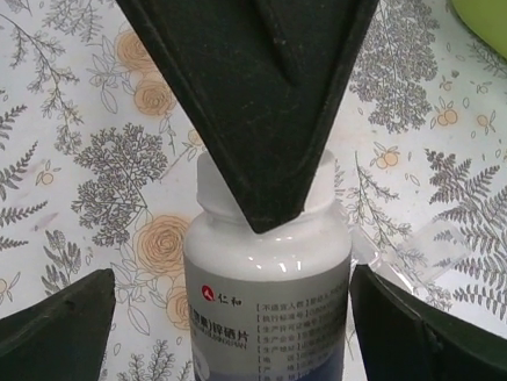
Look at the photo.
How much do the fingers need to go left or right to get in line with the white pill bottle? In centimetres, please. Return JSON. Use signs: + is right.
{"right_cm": 0.9}
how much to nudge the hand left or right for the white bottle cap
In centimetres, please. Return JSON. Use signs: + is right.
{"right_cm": -0.4}
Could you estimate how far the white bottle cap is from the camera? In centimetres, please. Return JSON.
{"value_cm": 11.5}
